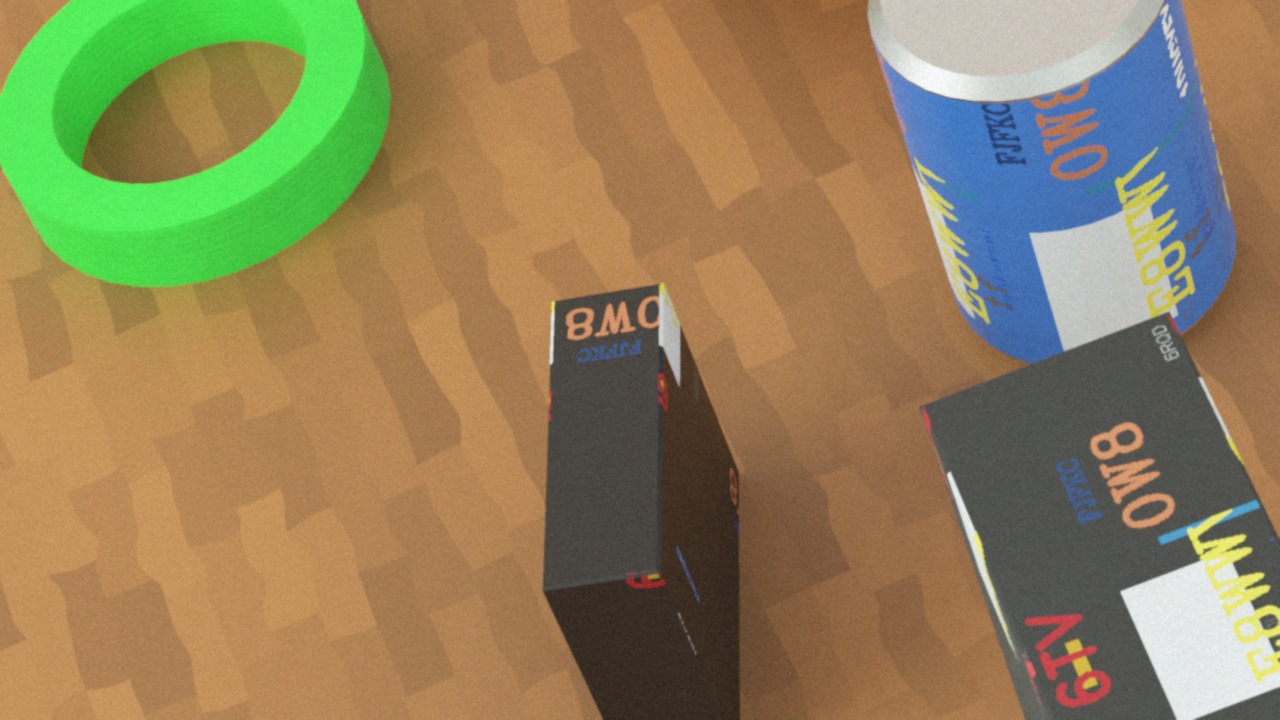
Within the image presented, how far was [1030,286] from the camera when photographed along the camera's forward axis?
3.443 feet

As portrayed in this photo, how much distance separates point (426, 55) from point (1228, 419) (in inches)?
11.01

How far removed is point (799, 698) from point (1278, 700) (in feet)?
0.962

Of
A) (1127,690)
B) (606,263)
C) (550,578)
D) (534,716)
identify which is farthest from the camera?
(606,263)

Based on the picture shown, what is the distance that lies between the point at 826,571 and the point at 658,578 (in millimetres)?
95

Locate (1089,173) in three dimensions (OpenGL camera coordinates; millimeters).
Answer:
(108, 45, -1017)

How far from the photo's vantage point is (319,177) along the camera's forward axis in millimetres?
1172

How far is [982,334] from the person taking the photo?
1.084 metres

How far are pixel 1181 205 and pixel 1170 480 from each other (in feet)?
0.860

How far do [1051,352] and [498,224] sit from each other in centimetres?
17.4

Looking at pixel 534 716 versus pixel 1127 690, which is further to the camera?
pixel 534 716

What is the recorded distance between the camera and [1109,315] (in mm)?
1055

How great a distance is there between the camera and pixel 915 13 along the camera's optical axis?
1016 millimetres

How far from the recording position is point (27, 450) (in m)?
1.155

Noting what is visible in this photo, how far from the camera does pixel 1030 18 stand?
39.58 inches

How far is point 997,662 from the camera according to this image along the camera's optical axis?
1026 millimetres

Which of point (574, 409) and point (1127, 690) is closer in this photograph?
point (1127, 690)

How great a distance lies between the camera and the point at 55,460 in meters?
1.150

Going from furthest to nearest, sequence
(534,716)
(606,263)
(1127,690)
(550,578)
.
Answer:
(606,263), (534,716), (550,578), (1127,690)

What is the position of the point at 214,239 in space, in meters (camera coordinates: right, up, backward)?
(-0.117, 0.033, -1.167)

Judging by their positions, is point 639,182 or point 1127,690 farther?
point 639,182

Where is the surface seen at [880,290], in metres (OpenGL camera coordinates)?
(0.063, 0.018, -1.112)

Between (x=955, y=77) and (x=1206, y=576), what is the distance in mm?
252
